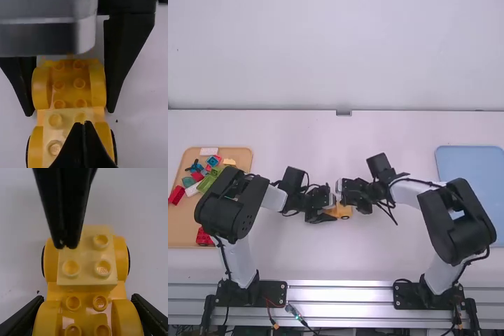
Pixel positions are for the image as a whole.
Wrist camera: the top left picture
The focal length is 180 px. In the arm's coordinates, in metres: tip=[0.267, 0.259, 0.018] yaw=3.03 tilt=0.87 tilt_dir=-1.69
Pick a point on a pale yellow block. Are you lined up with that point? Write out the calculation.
Pale yellow block: pixel (68, 124)
Spot straight below the gripper: (82, 136)
Error right in the image ≈ -0.010 m
Error up in the image ≈ 0.007 m
Image right, in the arm's axes = (cos(yaw), sin(yaw)) = (cos(3.03), sin(3.03)) = (-0.994, 0.111)
Image up, in the arm's axes = (-sin(yaw), cos(yaw)) = (-0.111, -0.994)
Move = error right · image right + error up · image up = -0.010 · (-0.994, 0.111) + 0.007 · (-0.111, -0.994) = (0.009, -0.008) m
Goal = tip + move = (0.267, 0.259) + (0.009, -0.008) = (0.276, 0.251) m
Distance to move = √(0.009² + (-0.008)²) = 0.012 m
Lined up (within 0.02 m)? 0.012 < 0.02, so yes
